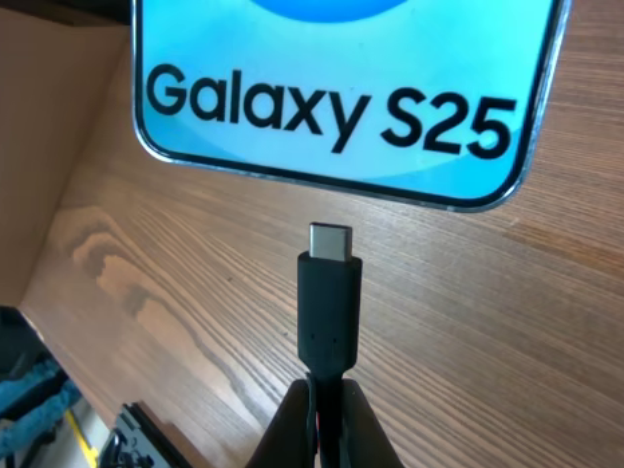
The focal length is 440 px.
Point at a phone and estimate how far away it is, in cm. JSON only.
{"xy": [374, 98], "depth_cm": 6.6}
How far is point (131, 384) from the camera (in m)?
0.562
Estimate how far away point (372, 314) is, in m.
0.389
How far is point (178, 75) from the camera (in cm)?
7.5
